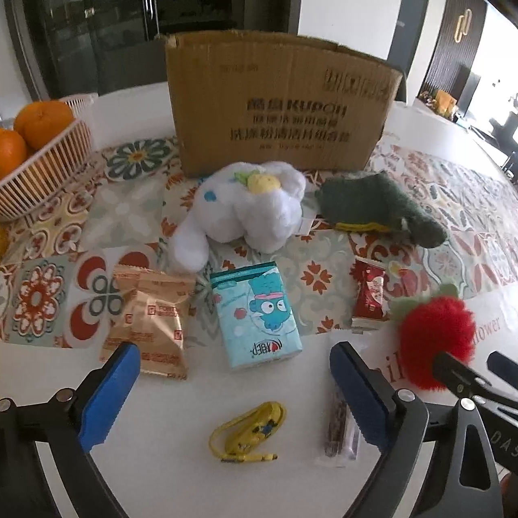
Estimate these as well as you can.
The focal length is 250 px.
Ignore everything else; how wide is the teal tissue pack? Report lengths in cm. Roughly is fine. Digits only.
5
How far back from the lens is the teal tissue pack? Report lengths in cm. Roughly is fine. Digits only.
17
